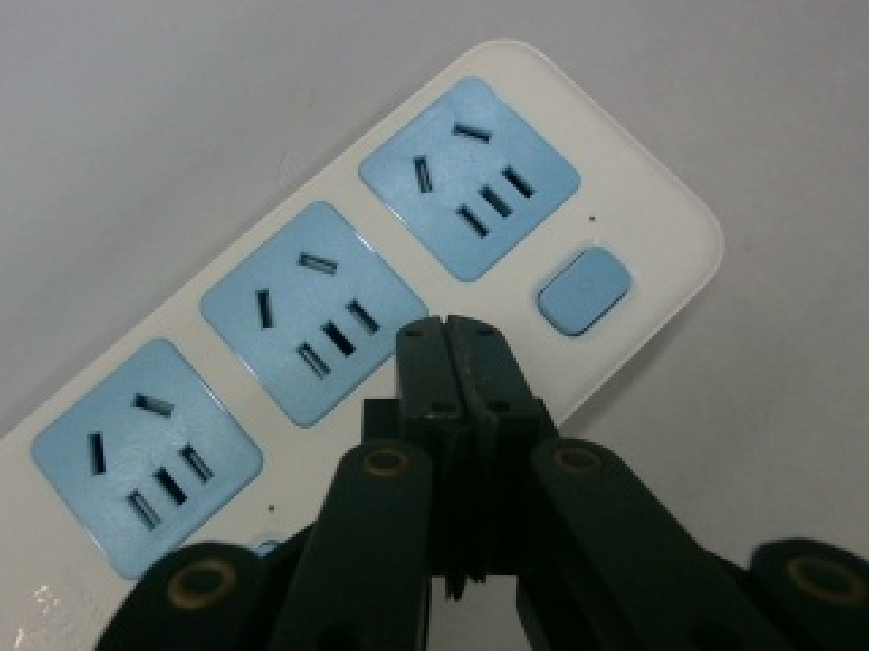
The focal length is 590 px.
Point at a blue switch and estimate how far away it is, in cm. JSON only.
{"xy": [590, 283], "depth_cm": 11.7}
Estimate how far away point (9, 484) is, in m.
0.112
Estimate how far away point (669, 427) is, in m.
0.140
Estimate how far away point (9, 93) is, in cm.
16.4
